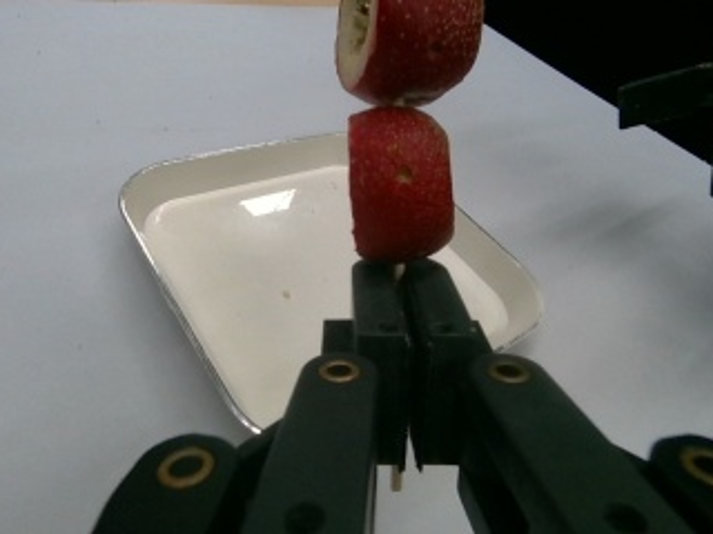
How far is point (259, 379) from where the picture was taken (centimeters)? Just the number.
Answer:
17.3
How far is point (52, 205) from where the picture was taken (centimeters)? Just the number.
Answer:
20.7
How far is point (609, 383) from where the picture was taken (centimeters)? Just the number.
Answer:
21.8
